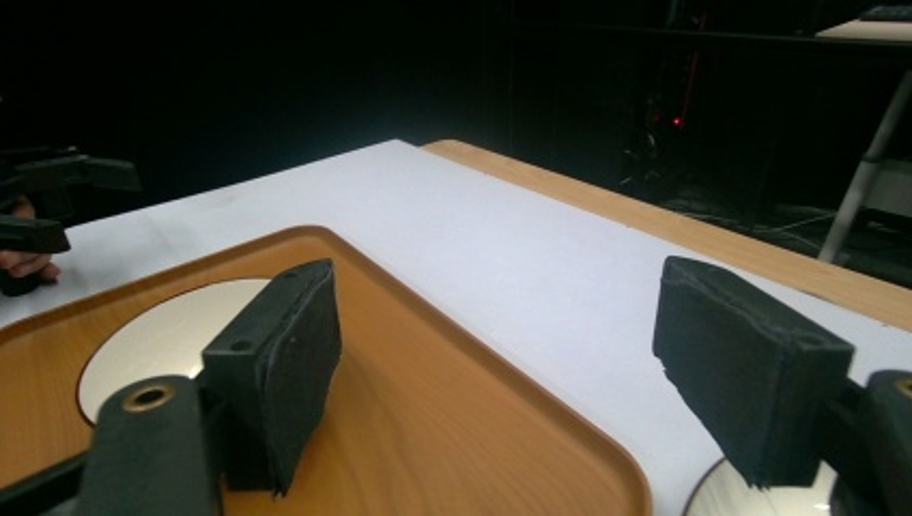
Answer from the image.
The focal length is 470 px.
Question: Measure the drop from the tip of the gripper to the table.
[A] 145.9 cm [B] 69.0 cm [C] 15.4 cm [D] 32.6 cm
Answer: C

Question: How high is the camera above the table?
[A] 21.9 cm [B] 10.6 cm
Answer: A

